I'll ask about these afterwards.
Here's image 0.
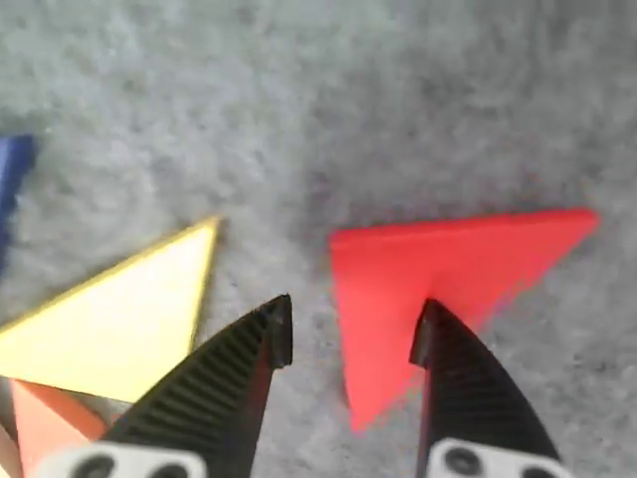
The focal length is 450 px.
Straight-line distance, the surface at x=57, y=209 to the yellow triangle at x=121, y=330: 4.1 centimetres.
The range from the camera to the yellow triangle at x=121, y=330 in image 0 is 14.1 centimetres.
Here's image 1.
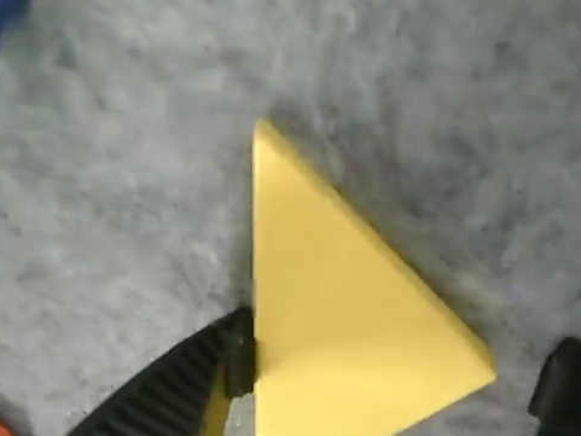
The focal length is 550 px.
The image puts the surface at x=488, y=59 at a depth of 9.3 centimetres.
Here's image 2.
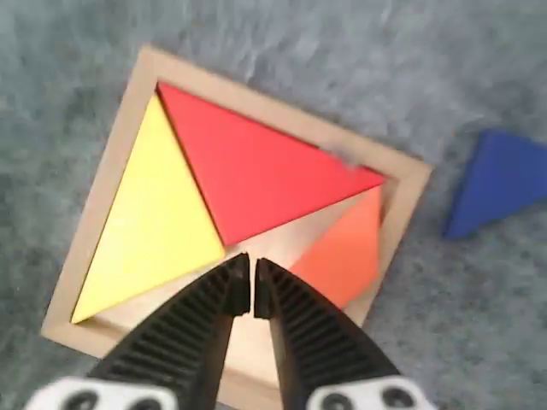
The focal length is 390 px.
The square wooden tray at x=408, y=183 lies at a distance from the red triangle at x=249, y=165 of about 6.3 centimetres.
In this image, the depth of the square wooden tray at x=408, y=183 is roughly 15.2 centimetres.
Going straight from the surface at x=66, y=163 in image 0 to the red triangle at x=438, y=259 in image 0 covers 10.5 centimetres.
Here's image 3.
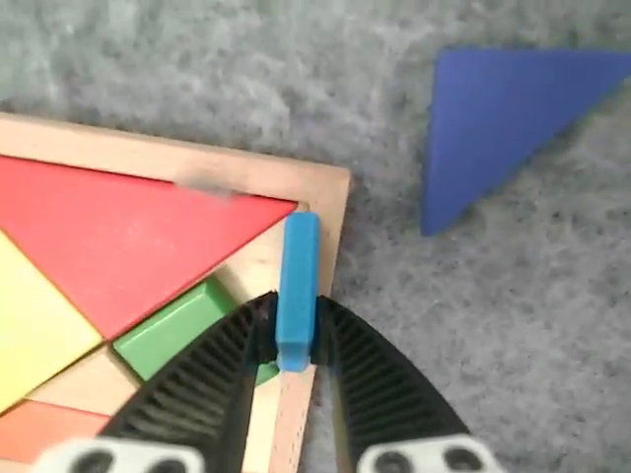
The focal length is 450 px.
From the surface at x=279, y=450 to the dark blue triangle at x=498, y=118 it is 12.3 centimetres.
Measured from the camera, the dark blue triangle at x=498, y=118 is 11.4 centimetres away.
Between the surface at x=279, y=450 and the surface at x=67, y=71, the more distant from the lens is the surface at x=279, y=450.
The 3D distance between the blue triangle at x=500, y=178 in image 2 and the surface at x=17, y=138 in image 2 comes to 19.6 centimetres.
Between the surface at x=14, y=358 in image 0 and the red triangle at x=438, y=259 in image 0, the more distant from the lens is the surface at x=14, y=358 in image 0.
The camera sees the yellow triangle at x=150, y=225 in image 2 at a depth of 15.8 centimetres.
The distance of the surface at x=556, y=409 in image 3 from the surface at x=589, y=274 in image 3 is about 4.8 centimetres.
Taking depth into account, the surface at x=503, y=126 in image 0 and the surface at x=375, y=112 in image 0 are 3.3 centimetres apart.
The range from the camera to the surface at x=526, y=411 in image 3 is 14.7 centimetres.
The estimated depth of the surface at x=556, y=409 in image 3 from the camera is 14.6 centimetres.
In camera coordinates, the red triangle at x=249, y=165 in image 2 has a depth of 15.4 centimetres.
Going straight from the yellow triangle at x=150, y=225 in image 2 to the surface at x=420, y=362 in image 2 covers 12.8 centimetres.
